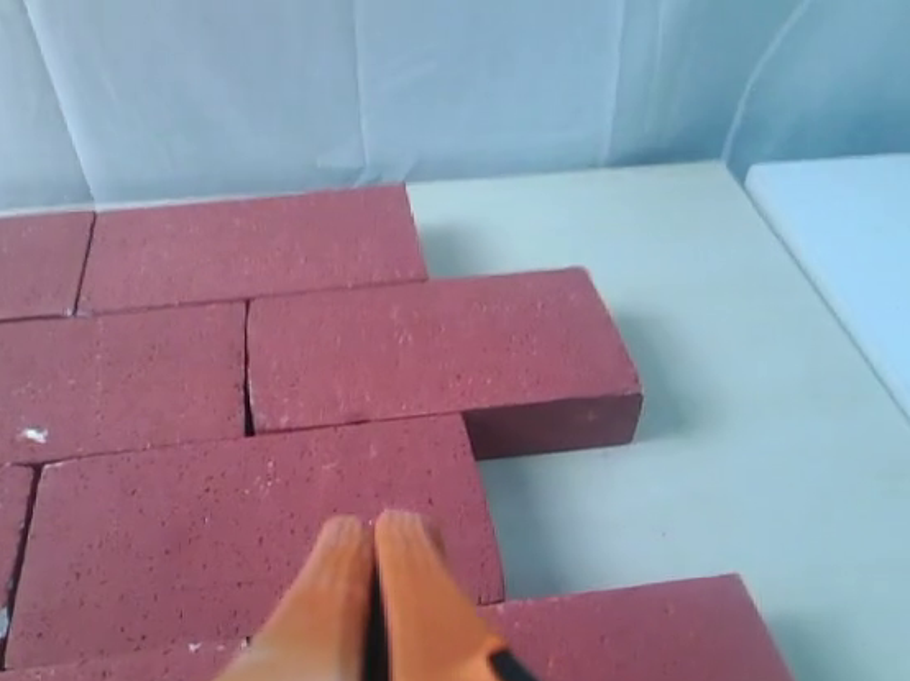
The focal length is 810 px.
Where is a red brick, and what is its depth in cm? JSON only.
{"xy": [171, 255], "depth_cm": 57.7}
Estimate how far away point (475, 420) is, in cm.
48.2
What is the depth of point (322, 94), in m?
0.661
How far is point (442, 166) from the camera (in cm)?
72.0
